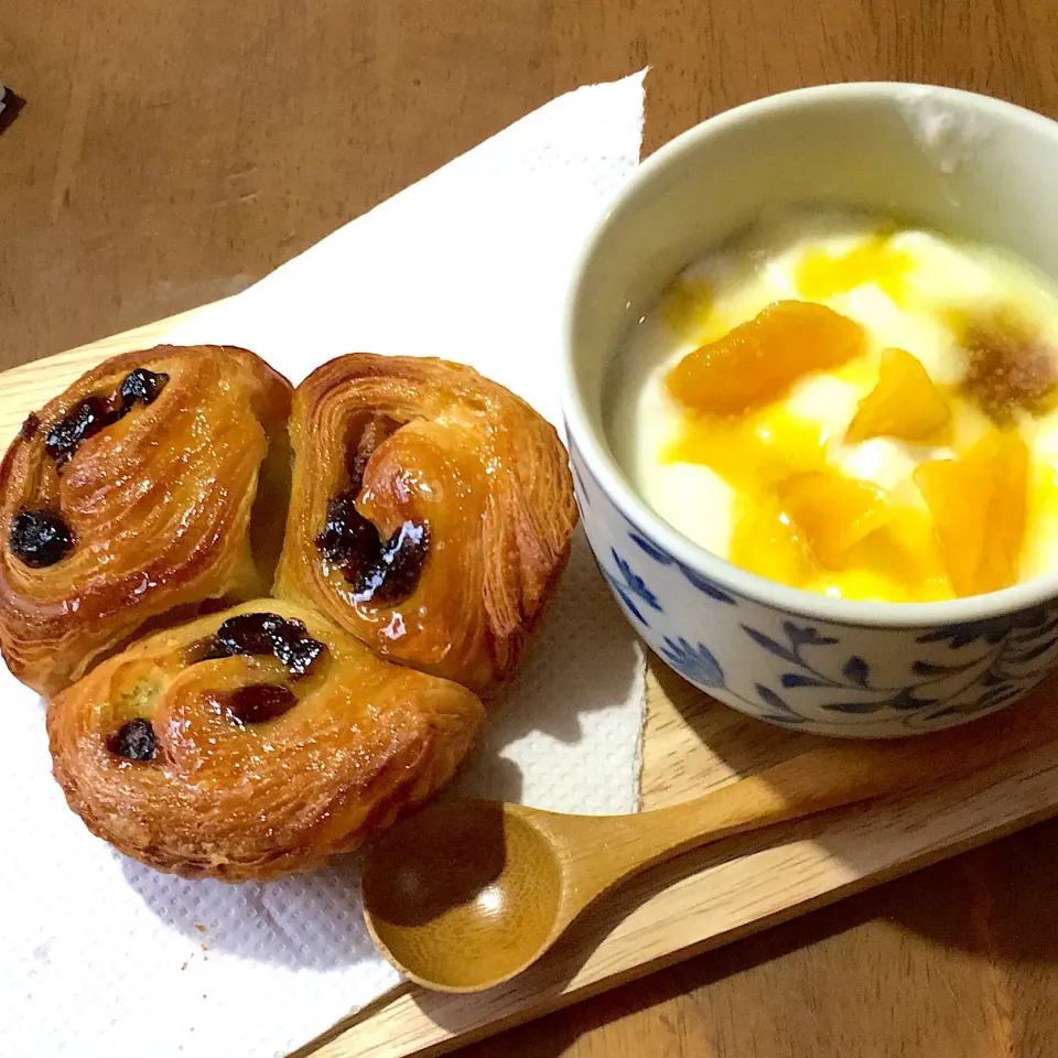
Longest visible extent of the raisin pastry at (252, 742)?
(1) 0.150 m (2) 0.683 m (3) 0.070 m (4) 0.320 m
3
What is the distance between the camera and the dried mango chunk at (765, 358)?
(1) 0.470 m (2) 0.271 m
2
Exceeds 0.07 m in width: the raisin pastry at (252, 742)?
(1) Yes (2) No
2
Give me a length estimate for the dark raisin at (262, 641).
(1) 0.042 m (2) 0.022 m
2
